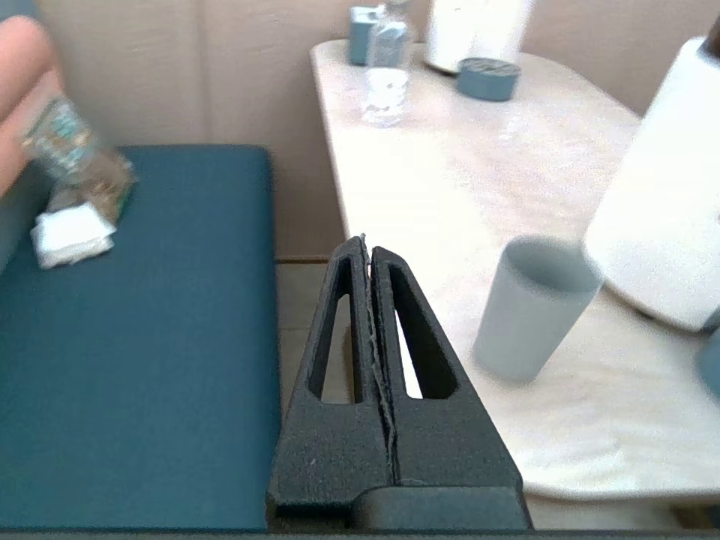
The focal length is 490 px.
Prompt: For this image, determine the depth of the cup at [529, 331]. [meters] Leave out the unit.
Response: 0.389

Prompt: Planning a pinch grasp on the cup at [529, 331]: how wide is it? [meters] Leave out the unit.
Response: 0.070

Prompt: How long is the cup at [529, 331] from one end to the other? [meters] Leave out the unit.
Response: 0.131

